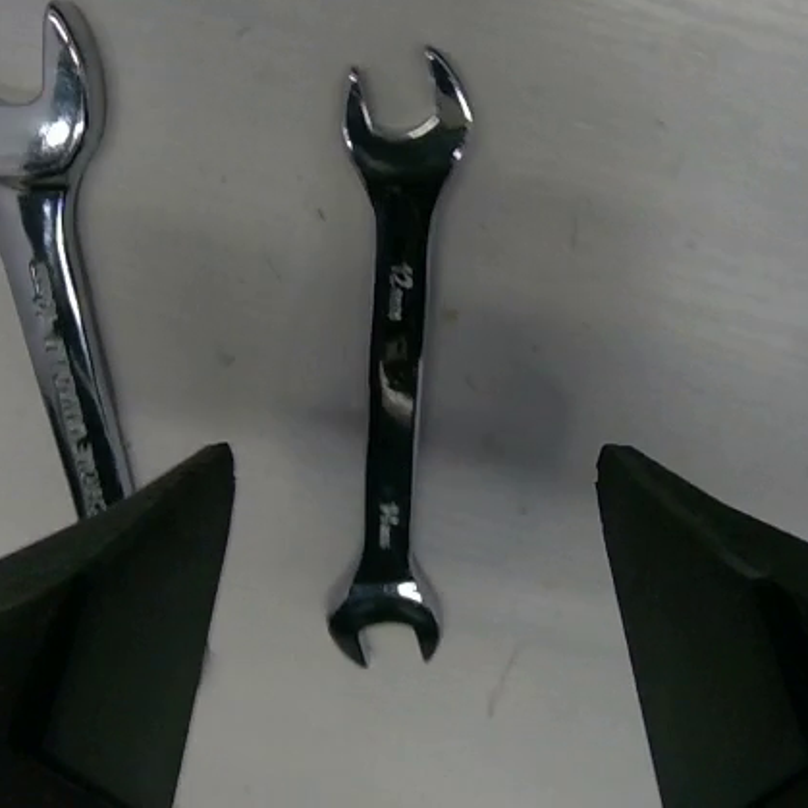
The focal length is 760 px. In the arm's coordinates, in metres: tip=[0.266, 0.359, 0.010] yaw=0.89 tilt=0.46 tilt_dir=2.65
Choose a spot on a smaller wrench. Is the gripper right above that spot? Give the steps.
Smaller wrench: at (398, 367)
Spot straight below the gripper: (421, 418)
Gap right in the image ≈ -0.004 m
Gap up in the image ≈ 0.013 m
Image right, in the arm's axes = (cos(yaw), sin(yaw)) = (cos(0.89), sin(0.89)) = (0.629, 0.777)
Image up, in the arm's axes = (-sin(yaw), cos(yaw)) = (-0.777, 0.629)
Move = gap right · image right + gap up · image up = -0.004 · (0.629, 0.777) + 0.013 · (-0.777, 0.629) = (-0.013, 0.005) m
Target = tip + move = (0.266, 0.359) + (-0.013, 0.005) = (0.253, 0.364) m
Length of the move = √((-0.013)² + 0.005²) = 0.014 m
Lined up (within 0.02 m)? 0.014 < 0.02, so yes
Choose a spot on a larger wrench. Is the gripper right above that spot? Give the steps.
Larger wrench: at (37, 230)
Spot straight below the gripper: (421, 418)
Gap right in the image ≈ -0.079 m
Gap up in the image ≈ 0.042 m
Image right, in the arm's axes = (cos(yaw), sin(yaw)) = (cos(0.89), sin(0.89)) = (0.629, 0.777)
Image up, in the arm's axes = (-sin(yaw), cos(yaw)) = (-0.777, 0.629)
Move = gap right · image right + gap up · image up = -0.079 · (0.629, 0.777) + 0.042 · (-0.777, 0.629) = (-0.082, -0.035) m
Target = tip + move = (0.266, 0.359) + (-0.082, -0.035) = (0.184, 0.324) m
Length of the move = √((-0.082)² + (-0.035)²) = 0.089 m
Lined up (within 0.02 m)? 0.089 ≥ 0.02, so no
